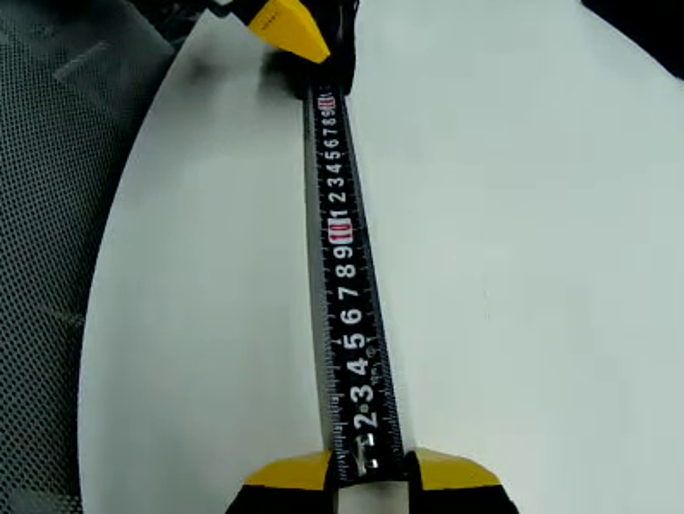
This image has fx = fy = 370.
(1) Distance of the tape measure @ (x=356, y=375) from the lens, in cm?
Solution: about 12.8 cm
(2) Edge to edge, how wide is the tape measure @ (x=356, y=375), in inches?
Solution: about 0.9 in
